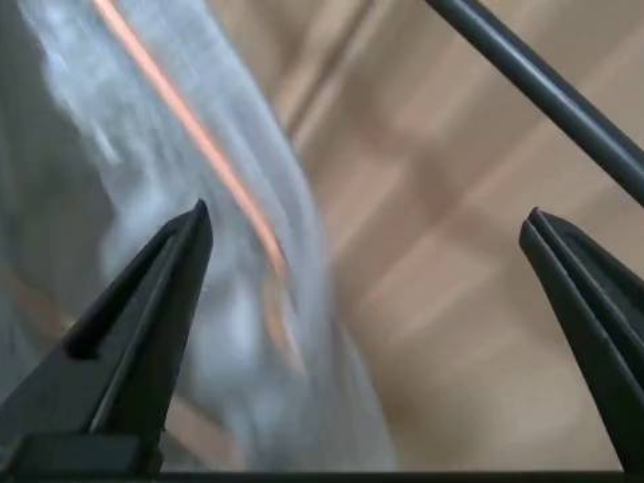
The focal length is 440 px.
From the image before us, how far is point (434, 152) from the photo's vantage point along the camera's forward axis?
1.764 ft

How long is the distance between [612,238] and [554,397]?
10.00 inches

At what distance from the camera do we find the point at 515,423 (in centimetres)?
64.5

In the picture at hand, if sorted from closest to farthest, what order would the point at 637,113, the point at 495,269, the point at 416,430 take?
the point at 637,113 → the point at 495,269 → the point at 416,430

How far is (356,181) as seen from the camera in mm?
616

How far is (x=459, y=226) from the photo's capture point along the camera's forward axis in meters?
0.566

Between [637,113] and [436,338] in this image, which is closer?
[637,113]

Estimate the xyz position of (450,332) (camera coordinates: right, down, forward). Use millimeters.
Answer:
(191, 135, 642)

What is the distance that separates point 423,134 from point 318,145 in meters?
0.159

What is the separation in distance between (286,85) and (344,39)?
0.116 m

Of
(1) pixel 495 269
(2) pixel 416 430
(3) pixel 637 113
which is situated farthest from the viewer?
(2) pixel 416 430

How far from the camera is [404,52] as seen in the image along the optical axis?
497 mm

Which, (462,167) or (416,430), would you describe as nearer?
(462,167)

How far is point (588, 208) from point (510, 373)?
271mm

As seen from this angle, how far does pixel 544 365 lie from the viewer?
0.577m

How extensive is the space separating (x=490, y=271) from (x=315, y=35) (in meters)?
0.379

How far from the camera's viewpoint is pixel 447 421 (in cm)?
72.6

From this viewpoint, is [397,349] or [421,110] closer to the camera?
[421,110]

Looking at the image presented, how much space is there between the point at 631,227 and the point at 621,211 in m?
0.020

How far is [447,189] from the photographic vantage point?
21.78 inches

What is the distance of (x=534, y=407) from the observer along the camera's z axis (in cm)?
61.3

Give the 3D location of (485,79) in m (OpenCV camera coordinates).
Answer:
(0.178, -0.176, 0.466)

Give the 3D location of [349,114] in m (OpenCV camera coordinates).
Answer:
(0.037, -0.168, 0.574)
